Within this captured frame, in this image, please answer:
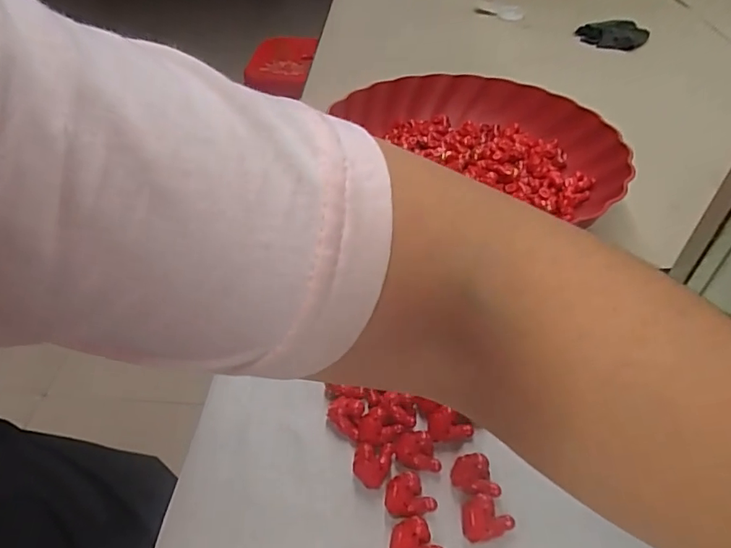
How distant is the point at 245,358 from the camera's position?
0.446 ft

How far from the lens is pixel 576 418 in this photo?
0.471 ft

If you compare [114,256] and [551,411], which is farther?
[551,411]

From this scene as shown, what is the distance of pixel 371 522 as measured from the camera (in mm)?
244

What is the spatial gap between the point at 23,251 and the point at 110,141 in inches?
1.18

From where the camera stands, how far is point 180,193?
109 millimetres

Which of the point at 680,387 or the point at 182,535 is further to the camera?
the point at 182,535

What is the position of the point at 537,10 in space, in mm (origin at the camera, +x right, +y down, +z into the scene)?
(266, -409, 761)

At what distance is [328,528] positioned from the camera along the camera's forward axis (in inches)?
9.52

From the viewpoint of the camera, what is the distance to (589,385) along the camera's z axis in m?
0.138

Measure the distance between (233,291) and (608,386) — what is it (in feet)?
0.333

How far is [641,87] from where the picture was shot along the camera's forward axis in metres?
0.680

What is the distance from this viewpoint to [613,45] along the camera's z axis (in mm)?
672

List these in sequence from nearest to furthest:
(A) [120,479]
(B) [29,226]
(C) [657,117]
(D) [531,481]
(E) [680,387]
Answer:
(B) [29,226], (E) [680,387], (D) [531,481], (A) [120,479], (C) [657,117]

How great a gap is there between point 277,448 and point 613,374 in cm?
18.5

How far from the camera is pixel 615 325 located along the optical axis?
133 millimetres

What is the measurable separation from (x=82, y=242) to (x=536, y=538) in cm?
23.4

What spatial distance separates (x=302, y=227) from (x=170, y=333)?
0.044 meters

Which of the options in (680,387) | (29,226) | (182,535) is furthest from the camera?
(182,535)

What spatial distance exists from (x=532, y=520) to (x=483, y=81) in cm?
39.8

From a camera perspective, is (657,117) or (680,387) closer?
(680,387)

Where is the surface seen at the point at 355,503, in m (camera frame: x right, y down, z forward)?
(-0.005, 0.113, 0.251)

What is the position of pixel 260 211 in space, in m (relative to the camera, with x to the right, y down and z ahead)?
(-0.026, -0.015, 0.118)
